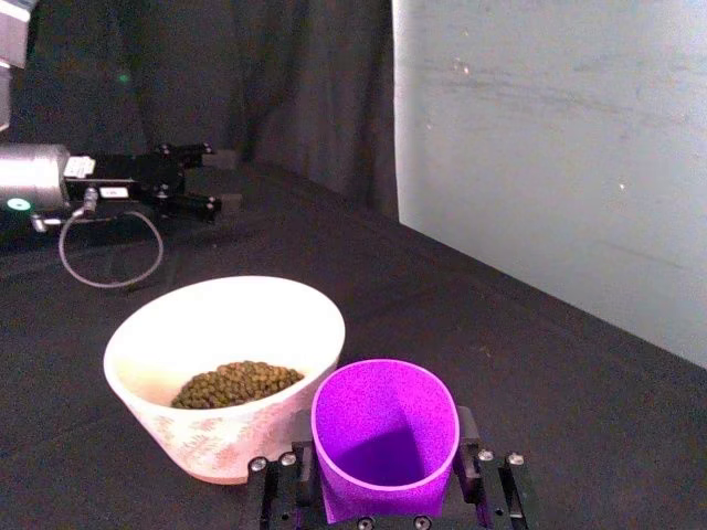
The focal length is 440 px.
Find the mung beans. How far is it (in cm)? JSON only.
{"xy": [234, 384], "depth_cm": 29.6}
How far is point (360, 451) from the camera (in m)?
0.170
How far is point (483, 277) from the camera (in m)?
0.461
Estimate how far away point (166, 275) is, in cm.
47.1
